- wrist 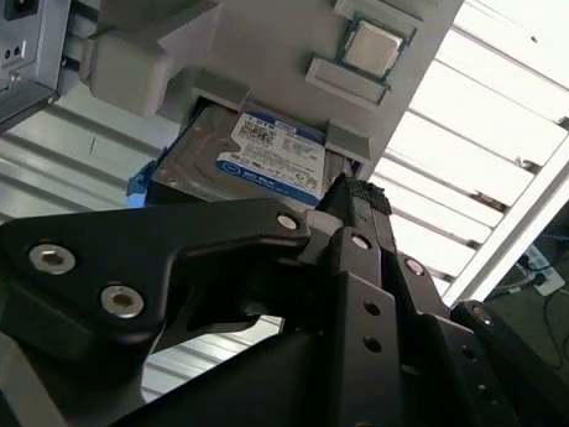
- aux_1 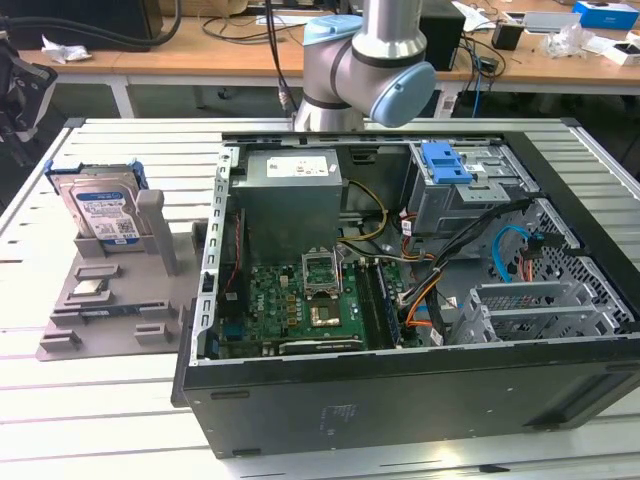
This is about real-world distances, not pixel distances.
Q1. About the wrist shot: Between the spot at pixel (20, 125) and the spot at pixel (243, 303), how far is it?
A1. 14.2 inches

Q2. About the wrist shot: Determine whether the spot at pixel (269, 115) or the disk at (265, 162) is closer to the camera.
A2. The disk at (265, 162)

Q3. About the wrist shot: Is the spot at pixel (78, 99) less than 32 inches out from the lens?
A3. Yes

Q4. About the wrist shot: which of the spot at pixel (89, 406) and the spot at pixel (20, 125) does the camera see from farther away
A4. The spot at pixel (20, 125)

